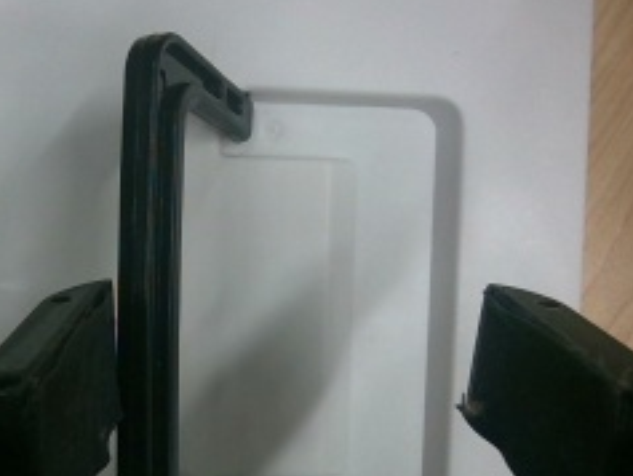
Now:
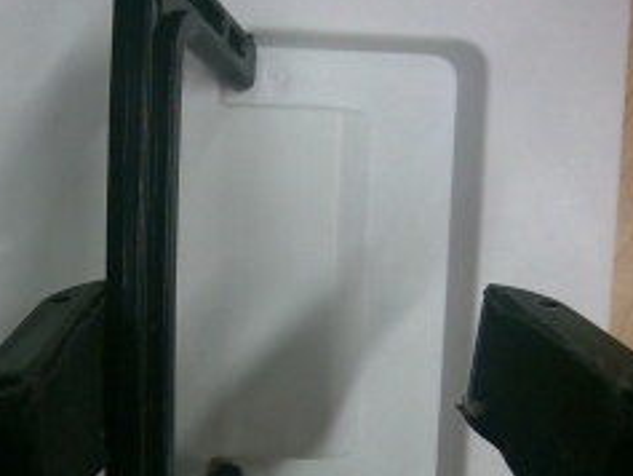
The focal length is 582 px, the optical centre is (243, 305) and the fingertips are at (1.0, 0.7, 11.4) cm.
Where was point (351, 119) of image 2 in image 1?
[339, 167]
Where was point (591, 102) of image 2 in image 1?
[558, 149]
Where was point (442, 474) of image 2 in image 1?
out of view
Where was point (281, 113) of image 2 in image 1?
[276, 162]
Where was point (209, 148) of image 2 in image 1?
[209, 194]
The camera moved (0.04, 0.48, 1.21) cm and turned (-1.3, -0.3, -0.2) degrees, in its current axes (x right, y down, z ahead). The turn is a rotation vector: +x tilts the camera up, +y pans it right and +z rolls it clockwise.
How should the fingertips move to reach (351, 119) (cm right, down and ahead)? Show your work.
Same point in image 1: (339, 167)
Lens distortion: small
With the camera's turn undone = (339, 167) rotated by (1.3, 0.3, 0.2) degrees = (343, 153)
Shift in y = 153 - 119 = 34 px
Pixels from centre = 153 - 305 = -152 px
Depth = (focal length × move down - pixels from centre × move ahead) / shift = (582 × 0.48 - (-152) × 1.21) / 34 = (279.36 - (-183.92)) / 34 = 463.28 / 34 = 13.6 cm
Right of the camera = (x - centre x) × depth / focal length = (351 - 243) × 13.6 / 582 = 2.5 cm
Down from the camera = (y - centre y) × depth / focal length = (119 - 305) × 13.6 / 582 = -4.3 cm
From the fingertips = (right, down, depth) - fingertips = (2.5, -4.3, 13.6) - (1.0, 0.7, 11.4) = (1.5, -5.0, 2.2) cm
Between the fingers? no
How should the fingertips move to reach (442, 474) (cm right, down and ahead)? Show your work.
Same point in image 1: out of view, so can't triangulate
Depth ≈ 13.9 cm
Right of the camera = (x - centre x) × depth / focal length = (442 - 243) × 13.9 / 582 = 4.8 cm
Down from the camera = (y - centre y) × depth / focal length = (474 - 305) × 13.9 / 582 = 4.0 cm
From the fingertips = (right, down, depth) - fingertips = (4.8, 4.0, 13.9) - (1.0, 0.7, 11.4) = (3.8, 3.3, 2.5) cm
Between the fingers? no
